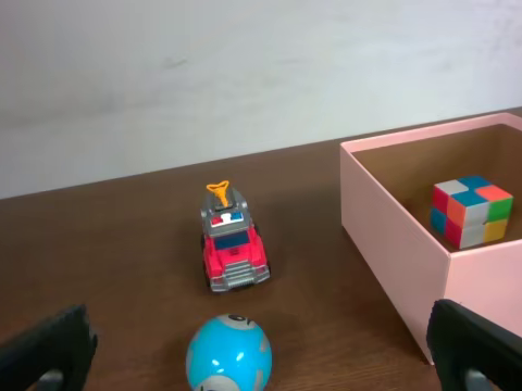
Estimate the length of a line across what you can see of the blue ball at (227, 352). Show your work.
Real size ≈ 5.7 cm
Endpoints: (187, 352), (271, 352)
Size in the image = 271 - 187 = 84 px
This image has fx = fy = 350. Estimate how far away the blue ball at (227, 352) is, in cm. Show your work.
Distance from the camera = focal length × real size / size in the image = 350 × 5.7 / 84 = 23.8 cm
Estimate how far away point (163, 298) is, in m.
0.354
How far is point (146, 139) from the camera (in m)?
0.601
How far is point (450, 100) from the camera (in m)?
0.638
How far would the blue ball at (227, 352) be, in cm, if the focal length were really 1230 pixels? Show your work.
Distance from the camera = focal length × real size / size in the image = 1230 × 5.7 / 84 = 83.5 cm
